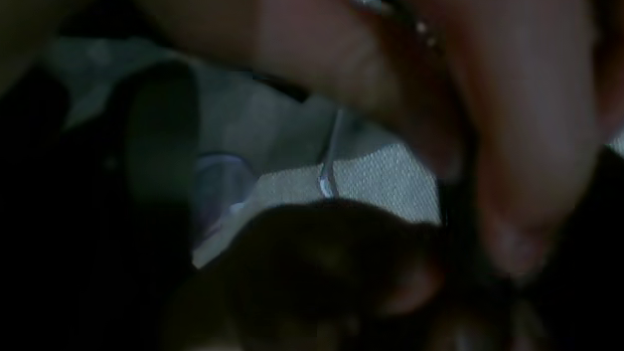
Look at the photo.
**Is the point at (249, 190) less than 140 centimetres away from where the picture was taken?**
yep

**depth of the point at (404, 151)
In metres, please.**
0.748 metres

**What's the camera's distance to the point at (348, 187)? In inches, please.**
31.1 inches

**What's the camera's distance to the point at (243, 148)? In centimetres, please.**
75.3 centimetres

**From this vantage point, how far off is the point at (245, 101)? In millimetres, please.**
705 millimetres

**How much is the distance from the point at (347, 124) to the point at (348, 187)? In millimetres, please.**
109 millimetres

